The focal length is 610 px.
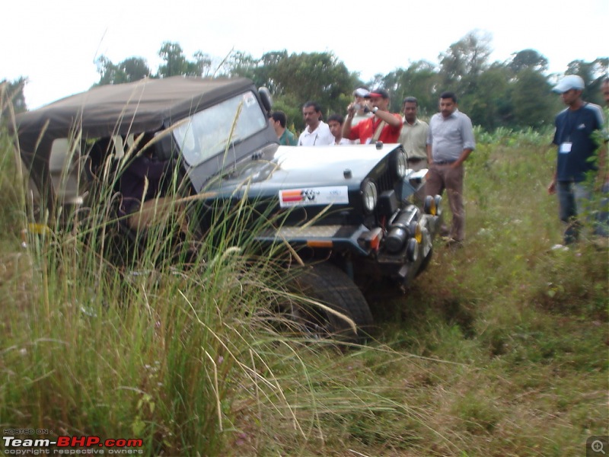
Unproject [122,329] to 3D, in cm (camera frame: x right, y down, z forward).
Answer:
(-66, 36, 220)

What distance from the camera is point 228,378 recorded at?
228cm

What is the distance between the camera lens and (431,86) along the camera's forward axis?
16359mm

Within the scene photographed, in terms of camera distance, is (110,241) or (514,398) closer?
(110,241)

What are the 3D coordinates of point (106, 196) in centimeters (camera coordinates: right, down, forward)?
(-83, -14, 256)

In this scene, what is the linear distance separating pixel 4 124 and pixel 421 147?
16.7 feet

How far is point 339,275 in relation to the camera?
12.6ft

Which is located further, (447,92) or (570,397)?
(447,92)

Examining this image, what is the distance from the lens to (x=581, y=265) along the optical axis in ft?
14.1

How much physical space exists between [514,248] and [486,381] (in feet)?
7.06

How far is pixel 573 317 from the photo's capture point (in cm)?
409

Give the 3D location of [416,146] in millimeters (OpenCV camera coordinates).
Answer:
(1289, -940, 7039)

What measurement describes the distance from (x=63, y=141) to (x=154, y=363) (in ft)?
8.52

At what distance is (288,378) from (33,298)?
103 centimetres

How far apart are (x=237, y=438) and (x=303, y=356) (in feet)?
1.63

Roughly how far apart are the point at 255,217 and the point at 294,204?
11.0 inches

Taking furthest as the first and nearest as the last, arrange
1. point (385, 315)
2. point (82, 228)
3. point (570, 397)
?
point (385, 315) > point (570, 397) > point (82, 228)

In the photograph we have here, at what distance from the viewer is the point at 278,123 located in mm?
6809

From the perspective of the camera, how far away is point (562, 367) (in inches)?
144

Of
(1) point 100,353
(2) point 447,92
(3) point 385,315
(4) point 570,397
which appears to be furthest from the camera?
(2) point 447,92

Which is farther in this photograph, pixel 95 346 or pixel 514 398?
pixel 514 398

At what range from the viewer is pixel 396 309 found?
466 centimetres

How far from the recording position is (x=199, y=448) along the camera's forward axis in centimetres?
218
